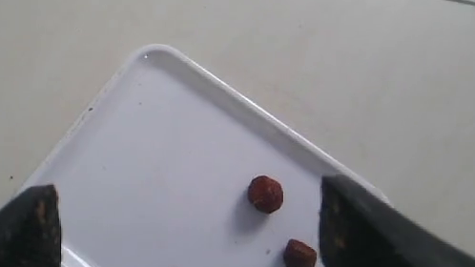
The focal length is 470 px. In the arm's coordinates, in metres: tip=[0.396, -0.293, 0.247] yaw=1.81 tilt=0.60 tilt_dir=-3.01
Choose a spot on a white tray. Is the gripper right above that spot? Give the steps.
White tray: at (167, 244)
Going straight down, the gripper lands at: (156, 206)
Offset right in the image ≈ 0.008 m
Offset up in the image ≈ -0.029 m
Image right, in the arm's axes = (cos(yaw), sin(yaw)) = (cos(1.81), sin(1.81)) = (-0.237, 0.972)
Image up, in the arm's axes = (-sin(yaw), cos(yaw)) = (-0.972, -0.237)
Move = offset right × image right + offset up × image up = 0.008 × (-0.237, 0.972) + (-0.029) × (-0.972, -0.237) = (0.026, 0.015) m
Goal = tip + move = (0.396, -0.293) + (0.026, 0.015) = (0.422, -0.278) m
Length of the move = √(0.026² + 0.015²) = 0.030 m
Lined up (within 0.02 m)? 0.030 ≥ 0.02, so no
